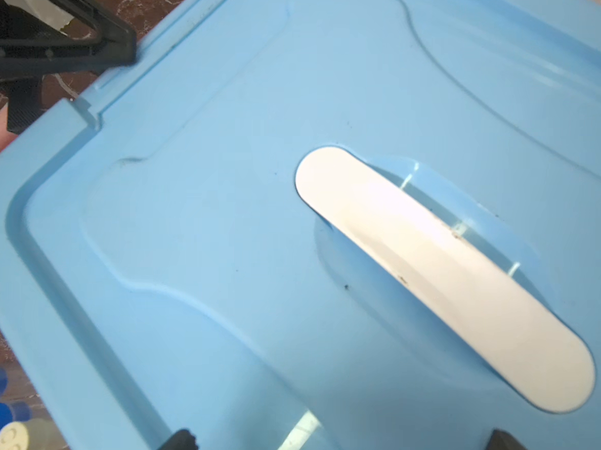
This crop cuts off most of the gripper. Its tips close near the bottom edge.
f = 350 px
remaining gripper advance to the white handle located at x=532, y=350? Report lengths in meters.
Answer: Around 0.017 m to go.
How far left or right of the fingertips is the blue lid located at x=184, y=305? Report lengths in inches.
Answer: Maybe 2.1 in to the left.
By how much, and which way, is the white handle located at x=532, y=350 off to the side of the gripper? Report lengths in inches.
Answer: 2.3 in to the right.
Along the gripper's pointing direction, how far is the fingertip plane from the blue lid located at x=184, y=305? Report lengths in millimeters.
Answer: 41 mm or so.
